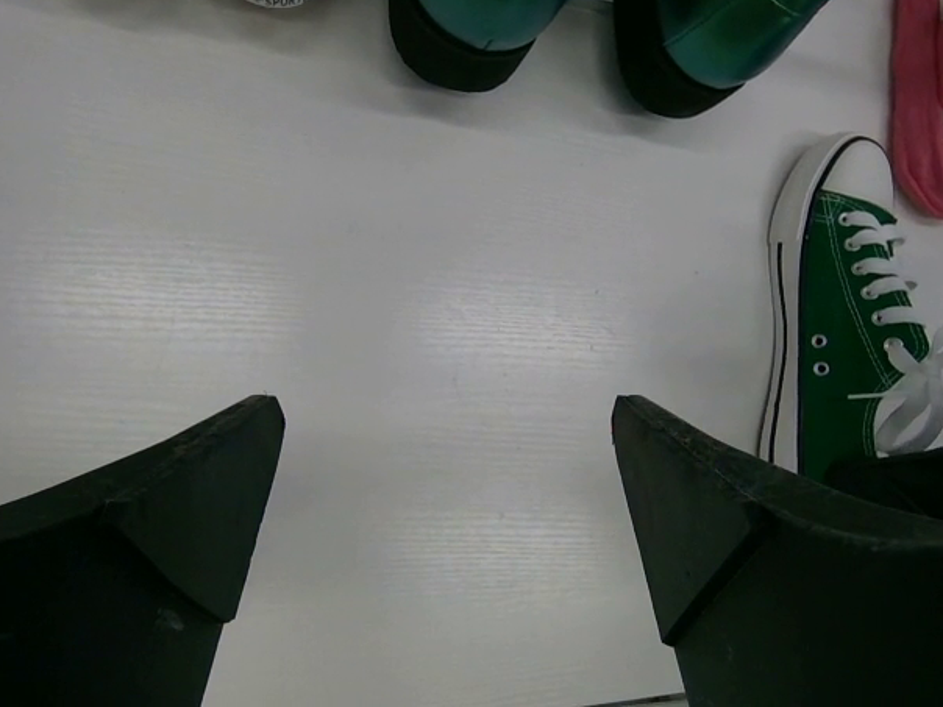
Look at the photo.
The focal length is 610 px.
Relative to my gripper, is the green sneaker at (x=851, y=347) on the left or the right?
Right

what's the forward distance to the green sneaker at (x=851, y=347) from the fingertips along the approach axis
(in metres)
0.146 metres

